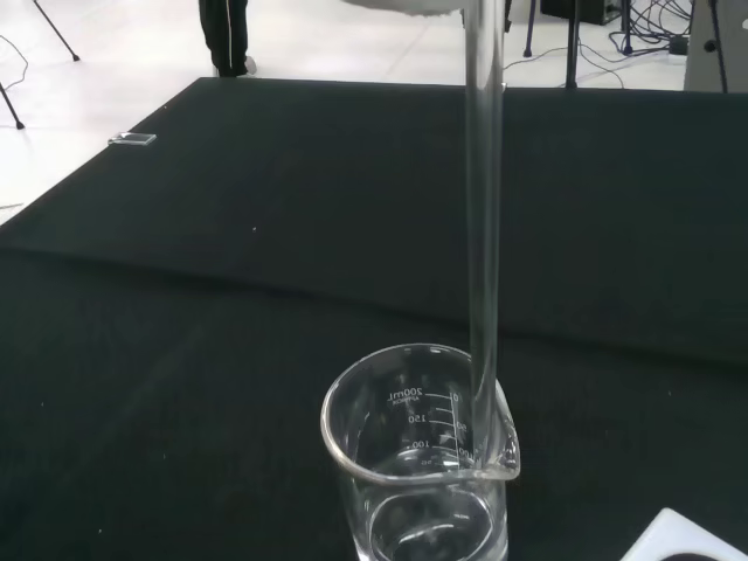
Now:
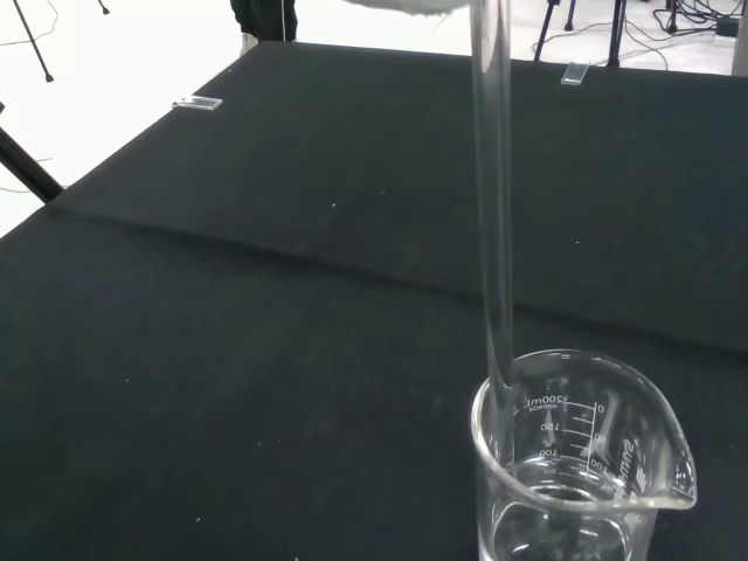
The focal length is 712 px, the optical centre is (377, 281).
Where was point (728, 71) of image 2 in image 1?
[680, 88]
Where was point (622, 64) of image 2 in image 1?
[579, 86]
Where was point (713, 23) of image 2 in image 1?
[666, 43]
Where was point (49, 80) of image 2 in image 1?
[20, 127]
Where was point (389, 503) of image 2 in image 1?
[284, 506]
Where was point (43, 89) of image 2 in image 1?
[13, 137]
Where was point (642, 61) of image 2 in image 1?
[598, 82]
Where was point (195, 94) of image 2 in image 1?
[131, 131]
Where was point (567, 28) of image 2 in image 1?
[526, 55]
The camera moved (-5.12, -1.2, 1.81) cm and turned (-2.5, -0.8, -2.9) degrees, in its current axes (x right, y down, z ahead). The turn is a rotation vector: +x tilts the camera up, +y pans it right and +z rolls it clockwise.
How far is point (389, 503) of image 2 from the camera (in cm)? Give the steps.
Match in image 1: (284, 506)
Lens distortion: small
Corrected for the turn = (284, 506) rotated by (2.5, 0.8, 2.9) degrees = (285, 467)
Parallax in x = 285 − 389 = -104 px
Pixels from centre = 285 − 377 = -92 px
Depth = (focal length × move right − pixels from centre × move ahead) / parallax = (712 × (-5.12) − (-92) × 1.81) / (-104) = (-3645.44 − (-166.52)) / (-104) = -3478.92 / (-104) = 33.5 cm
